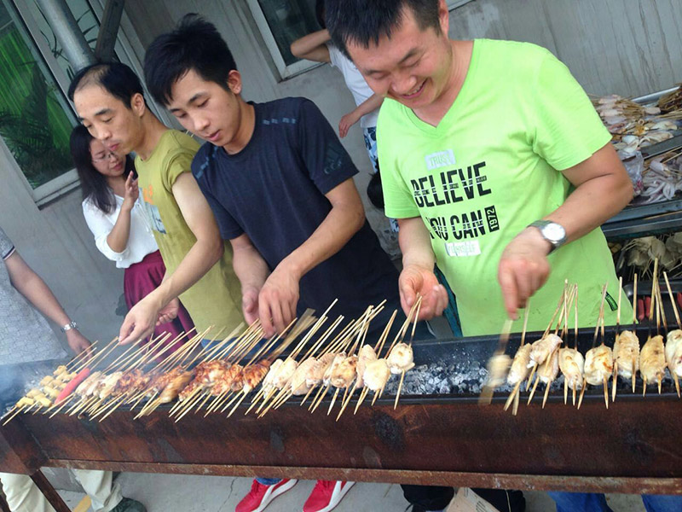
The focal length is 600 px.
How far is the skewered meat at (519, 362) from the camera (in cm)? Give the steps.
Edge pixels: (528, 343), (514, 385)
Real span ≈ 15.3 cm
Span in pixels = √((528 − 514)² + (385 − 343)²) = 44 px
Depth = focal length × real span / span in pixels = 600 × 15.3 / 44 = 208.6 cm
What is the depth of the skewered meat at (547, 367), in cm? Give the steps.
Edge pixels: (558, 353), (537, 375)
Real span ≈ 10.3 cm
Span in pixels = √((558 − 537)² + (375 − 353)²) = 30 px
Depth = focal length × real span / span in pixels = 600 × 10.3 / 30 = 206.0 cm
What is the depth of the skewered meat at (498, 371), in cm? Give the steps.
Edge pixels: (503, 353), (491, 388)
Real span ≈ 13.2 cm
Span in pixels = √((503 − 491)² + (388 − 353)²) = 37 px
Depth = focal length × real span / span in pixels = 600 × 13.2 / 37 = 214.1 cm
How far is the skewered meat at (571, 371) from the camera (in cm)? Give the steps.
Edge pixels: (571, 348), (570, 389)
Real span ≈ 13.3 cm
Span in pixels = √((571 − 570)² + (389 − 348)²) = 41 px
Depth = focal length × real span / span in pixels = 600 × 13.3 / 41 = 194.6 cm
